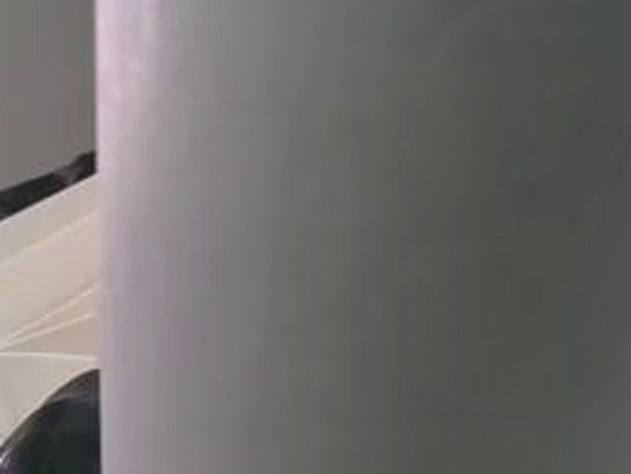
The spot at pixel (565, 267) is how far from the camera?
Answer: Roughly 4.9 centimeters from the viewpoint.
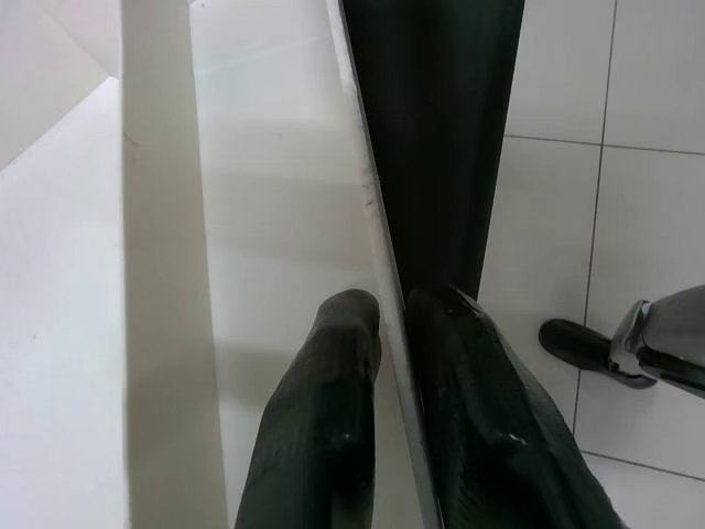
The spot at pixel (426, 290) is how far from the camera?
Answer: Roughly 8.4 centimeters from the viewpoint.
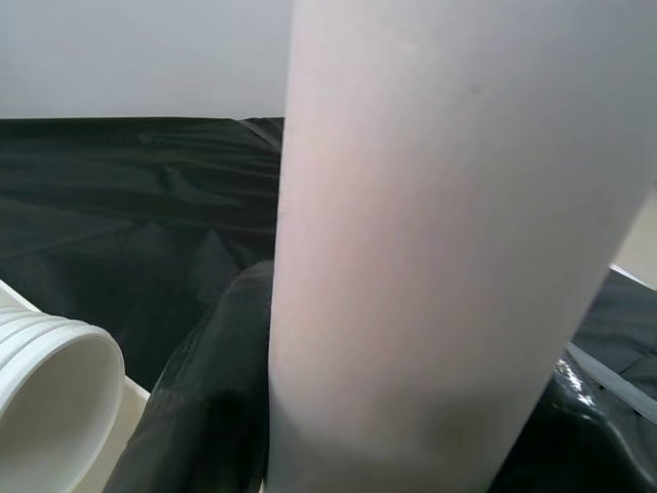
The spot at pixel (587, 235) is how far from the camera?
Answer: Roughly 5.0 centimeters from the viewpoint.
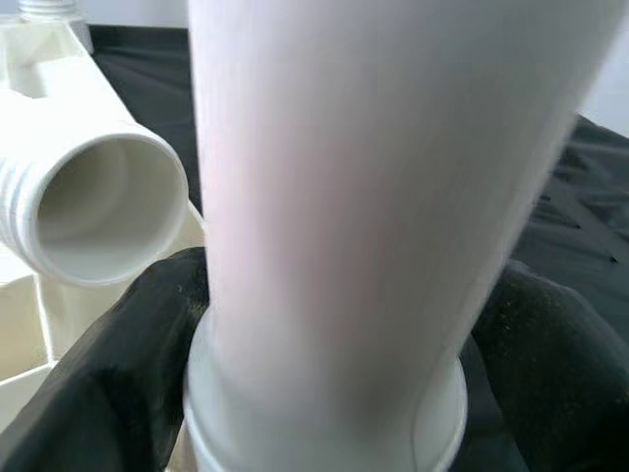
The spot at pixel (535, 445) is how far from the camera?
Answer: Roughly 6.4 centimeters from the viewpoint.
